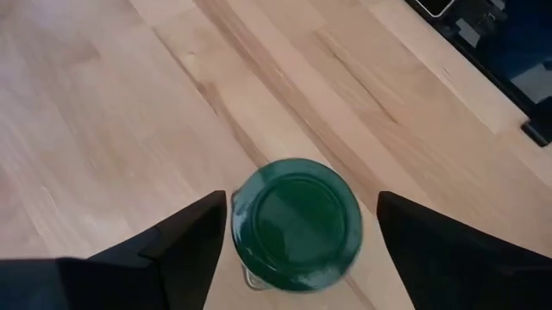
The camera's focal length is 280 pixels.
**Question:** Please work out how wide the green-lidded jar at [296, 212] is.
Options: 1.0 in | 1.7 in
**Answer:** 1.7 in

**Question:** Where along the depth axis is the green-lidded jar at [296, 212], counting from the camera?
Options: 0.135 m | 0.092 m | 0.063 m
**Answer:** 0.092 m

